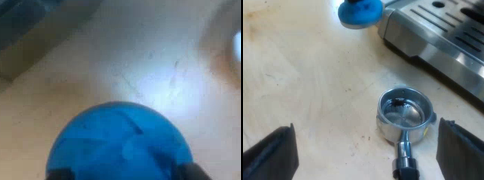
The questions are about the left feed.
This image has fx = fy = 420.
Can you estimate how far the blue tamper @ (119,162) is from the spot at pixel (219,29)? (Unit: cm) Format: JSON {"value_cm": 14.8}
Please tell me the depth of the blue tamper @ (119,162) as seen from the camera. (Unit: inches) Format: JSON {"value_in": 4.3}
